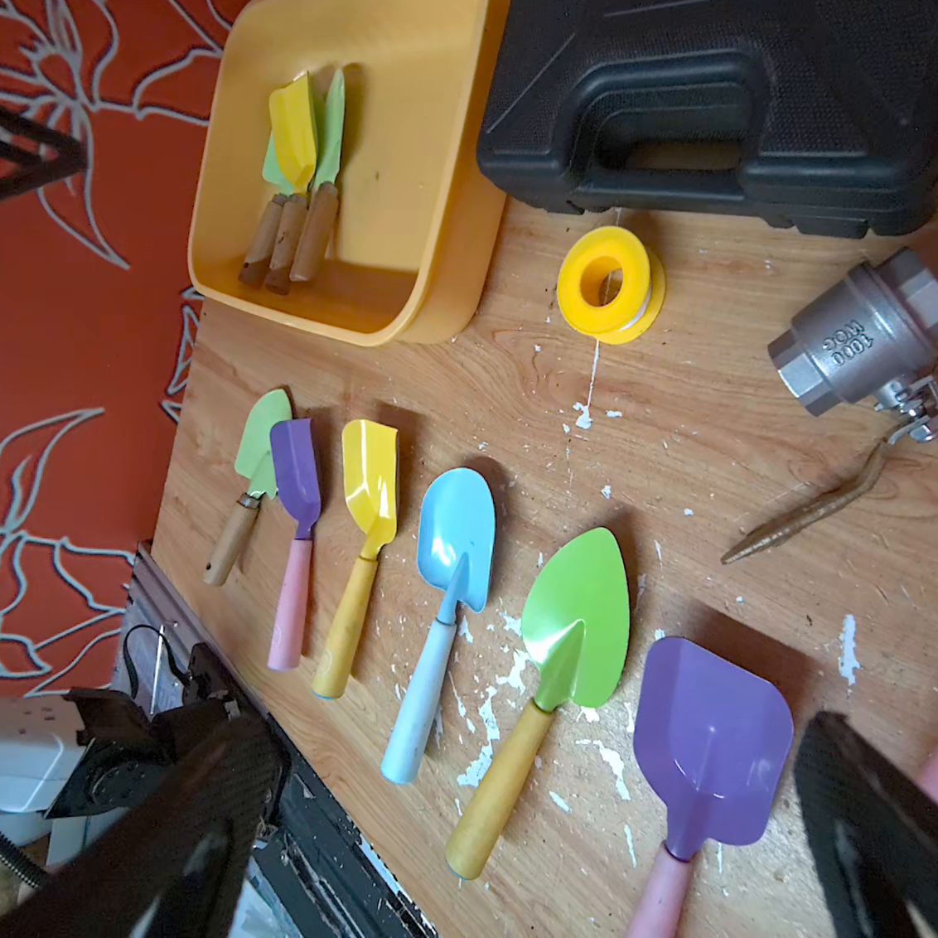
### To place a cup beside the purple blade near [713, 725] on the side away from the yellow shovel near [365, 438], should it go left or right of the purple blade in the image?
right

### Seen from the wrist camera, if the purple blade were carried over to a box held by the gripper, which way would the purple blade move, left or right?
left

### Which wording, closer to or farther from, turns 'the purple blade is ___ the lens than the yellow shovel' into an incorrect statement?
farther from

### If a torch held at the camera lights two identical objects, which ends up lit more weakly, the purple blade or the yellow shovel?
the yellow shovel

